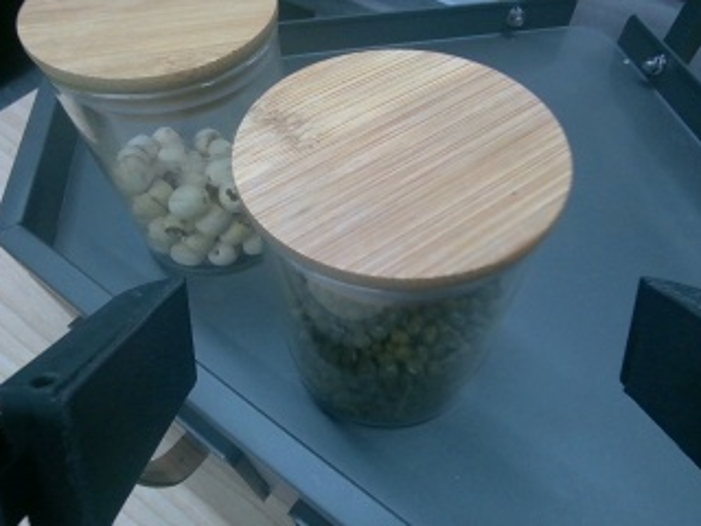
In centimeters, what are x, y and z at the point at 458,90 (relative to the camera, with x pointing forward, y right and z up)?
(10.3, 2.4, 3.7)

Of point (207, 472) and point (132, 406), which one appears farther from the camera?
point (207, 472)

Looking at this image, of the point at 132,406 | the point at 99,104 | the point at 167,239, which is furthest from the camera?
the point at 167,239

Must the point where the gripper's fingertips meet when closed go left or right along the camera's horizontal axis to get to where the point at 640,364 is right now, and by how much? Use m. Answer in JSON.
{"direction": "right", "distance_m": 0.041}

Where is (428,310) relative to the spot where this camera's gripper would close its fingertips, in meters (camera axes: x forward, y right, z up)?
(-0.024, 0.002, -0.002)

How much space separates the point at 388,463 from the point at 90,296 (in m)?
0.10

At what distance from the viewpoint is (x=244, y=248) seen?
168 mm

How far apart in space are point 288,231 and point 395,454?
0.09 metres

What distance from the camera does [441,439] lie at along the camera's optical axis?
0.14m

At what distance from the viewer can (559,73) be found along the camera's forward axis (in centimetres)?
23.7

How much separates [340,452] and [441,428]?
1.20 inches

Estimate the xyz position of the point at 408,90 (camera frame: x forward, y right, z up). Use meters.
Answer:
(0.104, 0.013, 0.038)

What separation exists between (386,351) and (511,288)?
2.9 cm

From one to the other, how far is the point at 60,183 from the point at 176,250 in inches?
2.83

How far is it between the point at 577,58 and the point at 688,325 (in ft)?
0.71

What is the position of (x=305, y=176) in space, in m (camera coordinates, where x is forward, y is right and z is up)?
(0.090, -0.008, 0.016)

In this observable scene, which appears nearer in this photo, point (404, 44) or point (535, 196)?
point (535, 196)

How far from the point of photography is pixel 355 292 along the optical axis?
84mm

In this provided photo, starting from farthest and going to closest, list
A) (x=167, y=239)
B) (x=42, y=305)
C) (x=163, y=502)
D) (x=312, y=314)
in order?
(x=42, y=305), (x=163, y=502), (x=167, y=239), (x=312, y=314)

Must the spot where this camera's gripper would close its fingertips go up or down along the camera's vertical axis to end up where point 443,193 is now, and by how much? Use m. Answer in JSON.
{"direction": "up", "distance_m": 0.019}

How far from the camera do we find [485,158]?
0.297ft

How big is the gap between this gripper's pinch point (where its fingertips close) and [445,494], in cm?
6.3

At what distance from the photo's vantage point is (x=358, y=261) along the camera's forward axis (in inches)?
3.11

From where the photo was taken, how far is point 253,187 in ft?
0.29

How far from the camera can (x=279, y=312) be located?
0.17 meters

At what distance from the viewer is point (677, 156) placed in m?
0.20

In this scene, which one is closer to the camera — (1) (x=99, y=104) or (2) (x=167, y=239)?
(1) (x=99, y=104)
